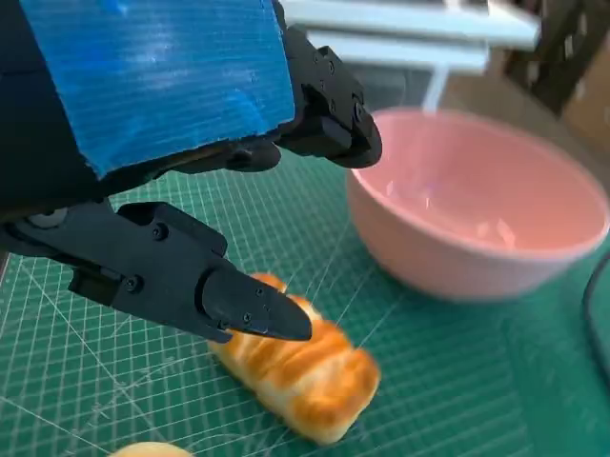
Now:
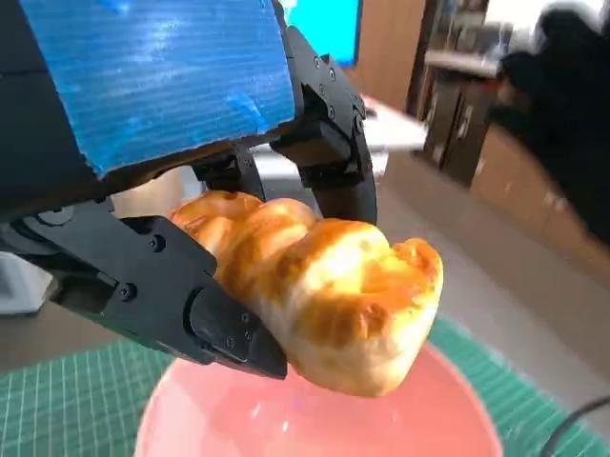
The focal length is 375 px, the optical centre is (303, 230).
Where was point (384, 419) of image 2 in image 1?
[492, 209]
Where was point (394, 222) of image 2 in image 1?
hidden
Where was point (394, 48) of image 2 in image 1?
out of view
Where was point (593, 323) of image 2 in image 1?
out of view
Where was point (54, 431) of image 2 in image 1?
[239, 184]
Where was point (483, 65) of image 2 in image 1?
out of view
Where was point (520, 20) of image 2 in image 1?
out of view
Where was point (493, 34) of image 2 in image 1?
out of view
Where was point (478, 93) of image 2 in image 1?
out of view
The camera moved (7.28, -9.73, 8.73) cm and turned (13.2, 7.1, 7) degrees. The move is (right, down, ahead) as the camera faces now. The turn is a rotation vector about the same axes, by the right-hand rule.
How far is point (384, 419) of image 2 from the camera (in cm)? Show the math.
Match in image 1: (492, 209)
Lens distortion: small
Without the rotation = (492, 209) rotated by (-13.2, -7.1, -7) degrees = (439, 275)
Shift in y = 275 - 419 = -144 px
Pixels from centre = 275 - 230 = 45 px
Depth = (focal length · move down - pixels from centre · move ahead) / shift = (375 · (-9.73) - 45 · 8.73) / (-144) = (-3648.75 - 392.85) / (-144) = -4041.6 / (-144) = 28.1 cm
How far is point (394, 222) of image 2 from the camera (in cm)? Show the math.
Match in image 1: hidden, so can't triangulate
Depth ≈ 218.1 cm
